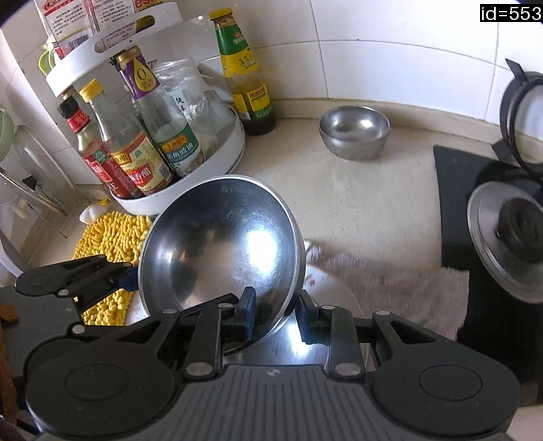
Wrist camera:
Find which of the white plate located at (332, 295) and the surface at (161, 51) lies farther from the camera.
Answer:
the surface at (161, 51)
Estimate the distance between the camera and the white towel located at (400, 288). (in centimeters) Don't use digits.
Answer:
twenty-five centimetres
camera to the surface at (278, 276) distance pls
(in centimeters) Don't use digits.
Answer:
fourteen centimetres
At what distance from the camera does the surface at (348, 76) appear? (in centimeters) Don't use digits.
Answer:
thirty-eight centimetres
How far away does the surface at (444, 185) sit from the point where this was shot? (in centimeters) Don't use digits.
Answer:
thirty-one centimetres
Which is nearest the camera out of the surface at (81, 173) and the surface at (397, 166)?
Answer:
the surface at (397, 166)
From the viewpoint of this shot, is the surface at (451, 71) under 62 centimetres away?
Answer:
yep
